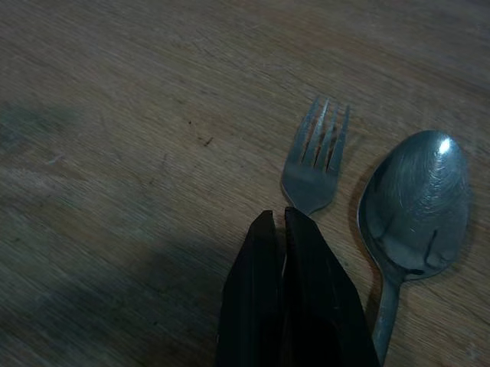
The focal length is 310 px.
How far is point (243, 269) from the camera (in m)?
0.075
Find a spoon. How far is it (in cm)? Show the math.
Location: (414, 203)
Edge pixels: (369, 251), (463, 240)
Apparent span = √((463 - 369)² + (251 - 240)²) = 95 px
Actual span ≈ 3.2 cm
Depth = focal length × actual span / apparent span = 310 × 3.2 / 95 = 10.4 cm
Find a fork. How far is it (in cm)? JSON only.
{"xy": [315, 164], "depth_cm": 12.4}
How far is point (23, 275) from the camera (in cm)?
9.4
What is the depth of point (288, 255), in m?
0.088
